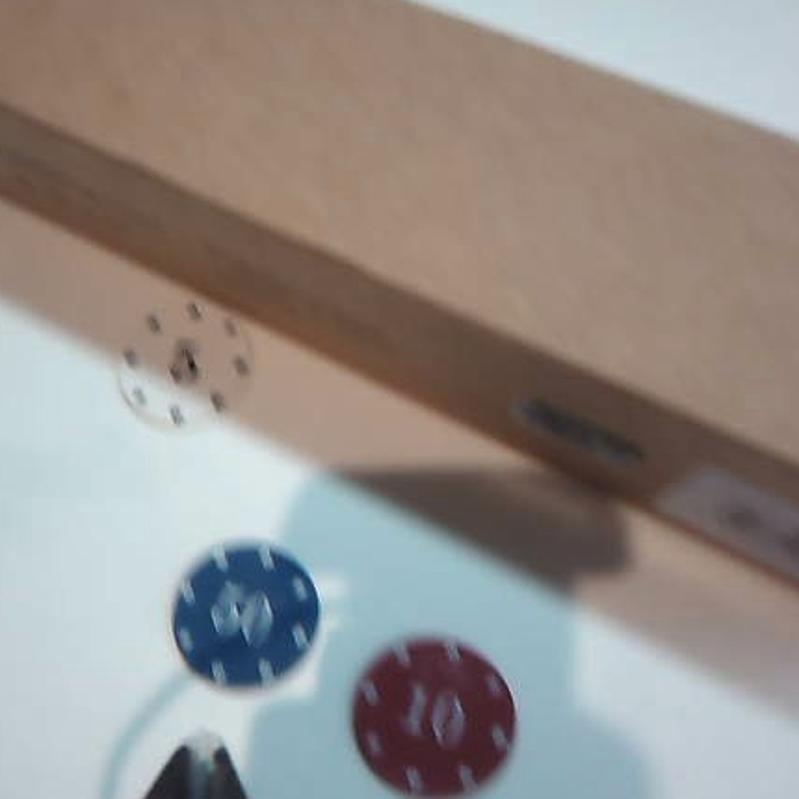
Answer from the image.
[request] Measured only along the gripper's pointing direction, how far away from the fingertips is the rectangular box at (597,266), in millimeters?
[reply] 95 millimeters
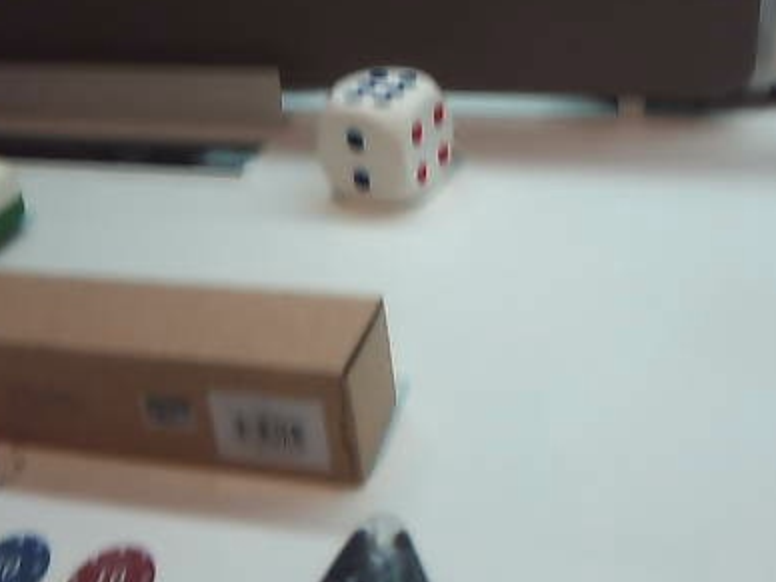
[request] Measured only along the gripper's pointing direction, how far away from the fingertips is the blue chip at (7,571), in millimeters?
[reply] 194 millimeters
